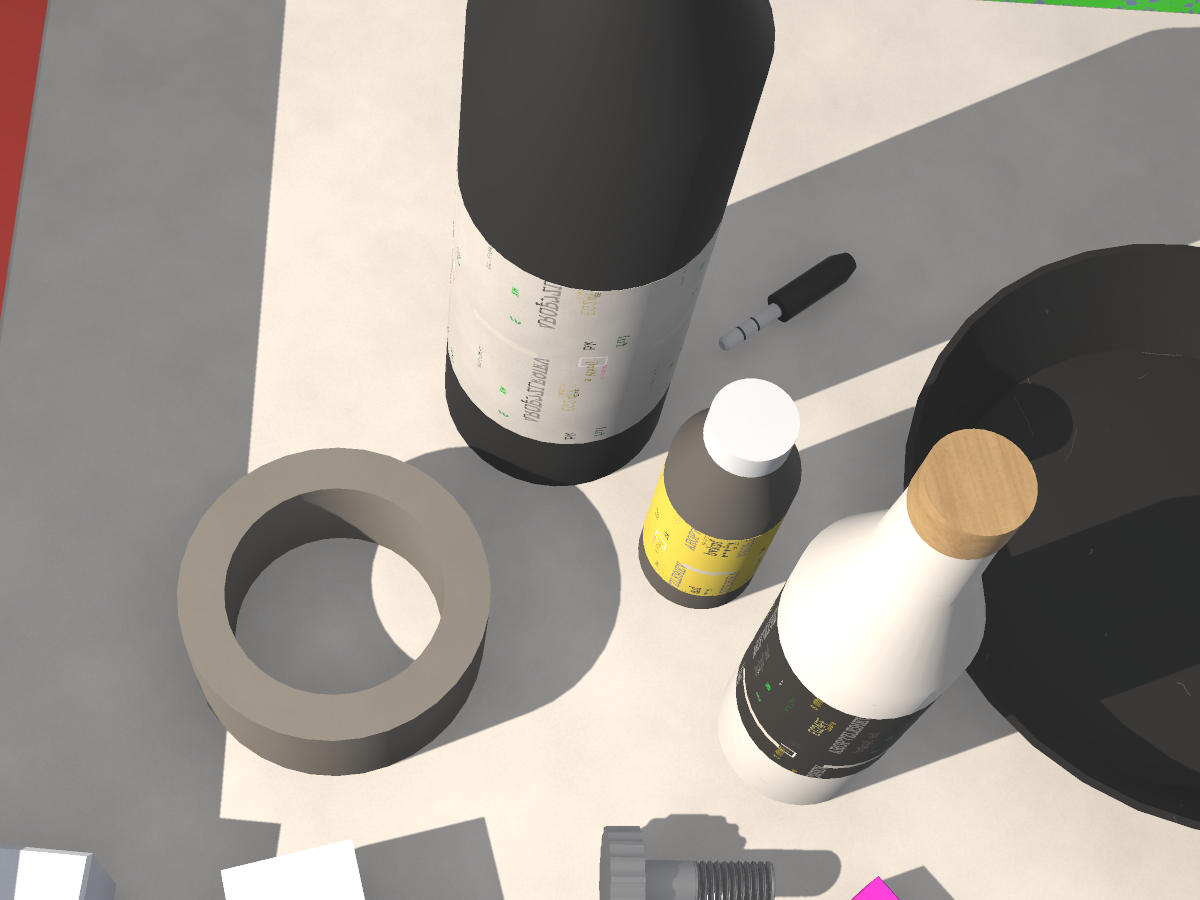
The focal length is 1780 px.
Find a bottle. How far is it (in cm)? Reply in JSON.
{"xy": [874, 624], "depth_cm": 51.0}
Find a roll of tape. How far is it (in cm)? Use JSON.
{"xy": [298, 518], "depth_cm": 65.1}
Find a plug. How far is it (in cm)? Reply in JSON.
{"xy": [795, 297], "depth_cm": 72.8}
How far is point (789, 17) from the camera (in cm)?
80.3
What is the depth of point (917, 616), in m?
0.502
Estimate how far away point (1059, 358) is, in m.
0.737
